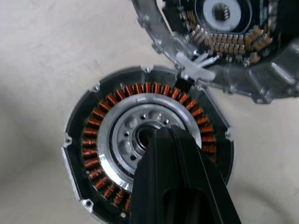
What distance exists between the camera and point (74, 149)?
10.1 cm

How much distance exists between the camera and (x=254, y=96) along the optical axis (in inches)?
3.64

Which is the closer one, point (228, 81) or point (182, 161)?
point (182, 161)

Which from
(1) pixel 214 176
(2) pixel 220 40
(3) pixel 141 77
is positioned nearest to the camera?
(1) pixel 214 176

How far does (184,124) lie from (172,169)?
0.05 meters

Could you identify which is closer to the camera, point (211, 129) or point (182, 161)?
point (182, 161)

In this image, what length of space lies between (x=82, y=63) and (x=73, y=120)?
0.210 feet

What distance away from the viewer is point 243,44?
0.08m

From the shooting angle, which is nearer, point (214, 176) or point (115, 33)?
point (214, 176)

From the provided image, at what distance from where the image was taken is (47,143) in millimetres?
123

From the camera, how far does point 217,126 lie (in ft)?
0.36

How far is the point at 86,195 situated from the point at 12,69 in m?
0.12

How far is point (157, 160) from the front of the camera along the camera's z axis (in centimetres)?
6.4

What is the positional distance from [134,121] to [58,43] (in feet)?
0.34

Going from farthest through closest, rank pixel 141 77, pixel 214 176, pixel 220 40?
pixel 141 77 > pixel 220 40 > pixel 214 176

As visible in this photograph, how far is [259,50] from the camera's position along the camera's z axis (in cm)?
7.7

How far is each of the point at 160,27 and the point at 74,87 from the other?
0.08 meters

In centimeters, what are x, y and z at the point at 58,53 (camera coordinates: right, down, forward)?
(-7.3, -4.8, 15.0)

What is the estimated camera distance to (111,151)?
103 millimetres

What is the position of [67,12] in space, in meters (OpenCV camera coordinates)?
(-0.074, -0.092, 0.166)

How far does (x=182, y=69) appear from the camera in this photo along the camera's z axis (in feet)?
0.37

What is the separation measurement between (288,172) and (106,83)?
13.7cm

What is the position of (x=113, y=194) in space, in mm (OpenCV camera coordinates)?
(-18, 44, 97)
